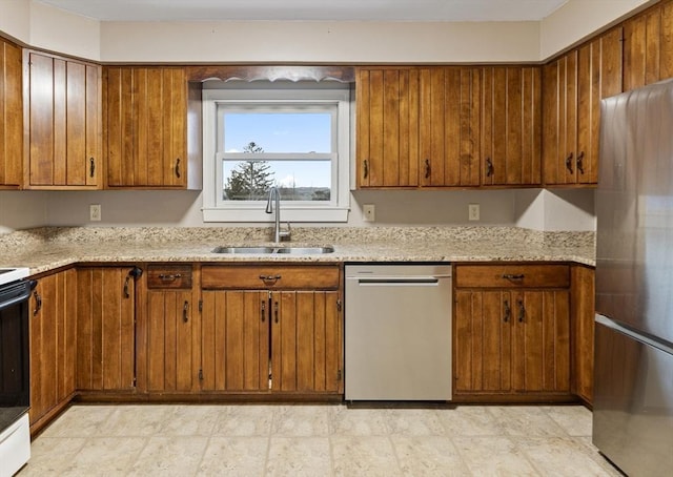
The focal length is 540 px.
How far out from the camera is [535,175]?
11.0 feet

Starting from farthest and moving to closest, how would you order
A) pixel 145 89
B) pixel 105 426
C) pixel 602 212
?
pixel 145 89, pixel 105 426, pixel 602 212

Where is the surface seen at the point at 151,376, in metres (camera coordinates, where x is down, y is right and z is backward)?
(0.78, -1.04, -3.04)

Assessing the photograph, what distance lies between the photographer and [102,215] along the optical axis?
3.65m

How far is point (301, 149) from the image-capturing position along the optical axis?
12.4 ft

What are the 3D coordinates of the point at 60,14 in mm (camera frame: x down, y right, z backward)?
(-1274, -1567, -3053)

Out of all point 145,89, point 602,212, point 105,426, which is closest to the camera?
point 602,212

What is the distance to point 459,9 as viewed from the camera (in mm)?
3088

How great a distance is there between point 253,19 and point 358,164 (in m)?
1.07

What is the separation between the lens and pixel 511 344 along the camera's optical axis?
3.03 m

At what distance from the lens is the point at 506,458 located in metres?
2.45

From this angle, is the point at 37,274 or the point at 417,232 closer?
the point at 37,274

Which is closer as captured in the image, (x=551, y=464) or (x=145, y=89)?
(x=551, y=464)

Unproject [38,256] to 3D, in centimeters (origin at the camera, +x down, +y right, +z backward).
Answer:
(10, -164, -295)

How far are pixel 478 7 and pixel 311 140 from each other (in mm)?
1367

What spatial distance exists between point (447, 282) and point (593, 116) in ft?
3.81

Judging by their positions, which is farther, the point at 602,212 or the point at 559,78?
the point at 559,78

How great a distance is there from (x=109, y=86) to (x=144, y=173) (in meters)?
0.57

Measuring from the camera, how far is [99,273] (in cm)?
301

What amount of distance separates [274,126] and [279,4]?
0.92 metres

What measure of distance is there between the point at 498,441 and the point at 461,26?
7.79ft

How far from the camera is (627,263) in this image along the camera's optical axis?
84.0 inches

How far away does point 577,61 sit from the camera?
9.71 ft
